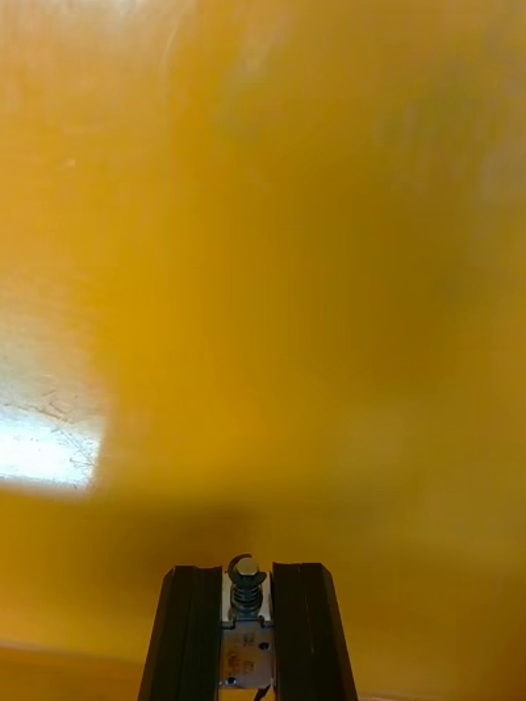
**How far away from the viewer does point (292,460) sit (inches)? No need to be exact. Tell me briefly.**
4 inches from the camera.

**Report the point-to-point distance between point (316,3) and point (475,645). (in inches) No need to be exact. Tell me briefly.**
It's about 6 inches.

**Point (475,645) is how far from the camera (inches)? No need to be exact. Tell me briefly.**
Close to 5 inches.

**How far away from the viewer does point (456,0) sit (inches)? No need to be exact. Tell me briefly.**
It's roughly 3 inches from the lens.

